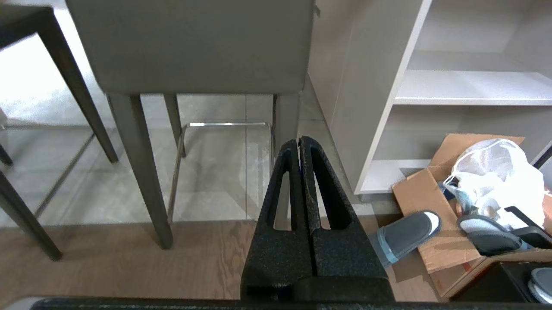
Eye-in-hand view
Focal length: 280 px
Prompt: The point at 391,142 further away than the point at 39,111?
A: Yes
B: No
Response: B

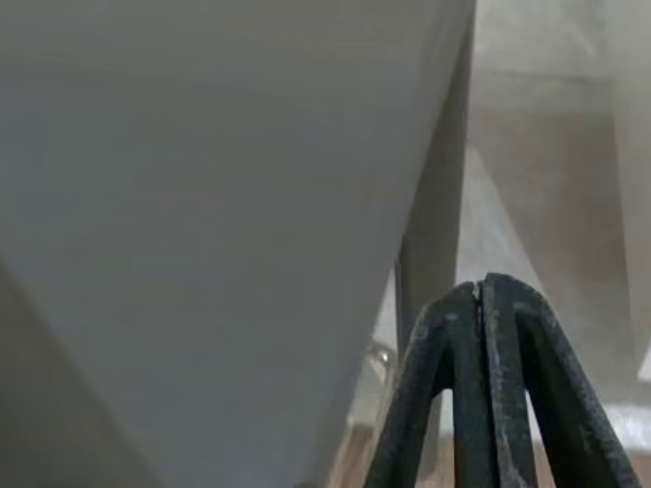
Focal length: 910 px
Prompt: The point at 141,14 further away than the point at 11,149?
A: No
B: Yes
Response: B

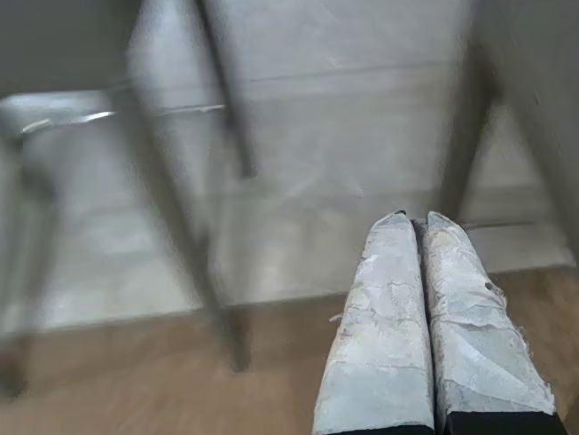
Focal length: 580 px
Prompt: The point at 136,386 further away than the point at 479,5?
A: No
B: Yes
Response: B

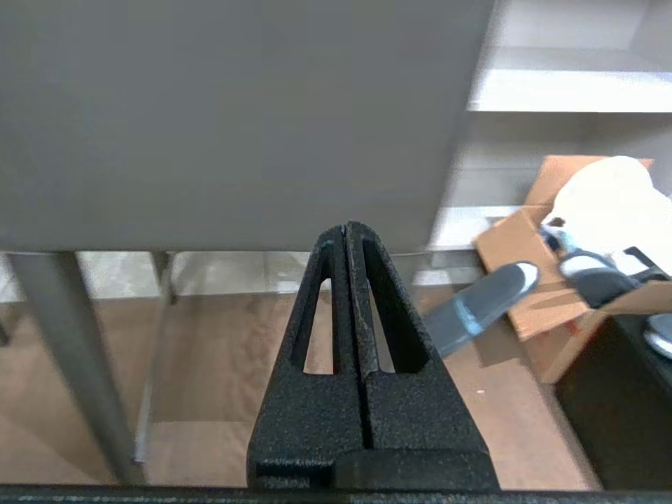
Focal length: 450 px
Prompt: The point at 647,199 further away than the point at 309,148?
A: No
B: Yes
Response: B

